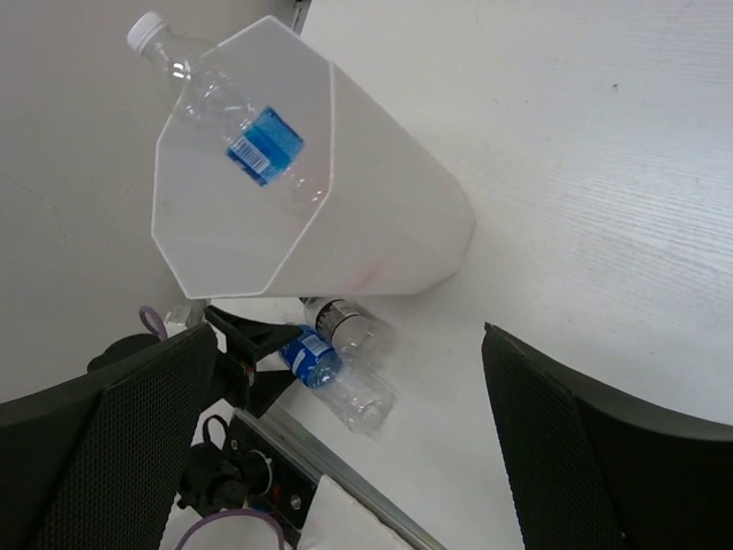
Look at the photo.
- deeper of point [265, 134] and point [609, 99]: Point [609, 99]
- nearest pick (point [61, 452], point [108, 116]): Point [61, 452]
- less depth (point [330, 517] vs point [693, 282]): Point [693, 282]
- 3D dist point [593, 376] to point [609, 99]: 28.0 cm
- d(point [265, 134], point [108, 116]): 42.1 cm
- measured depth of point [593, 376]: 43.7 cm
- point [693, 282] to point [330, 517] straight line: 50.6 cm
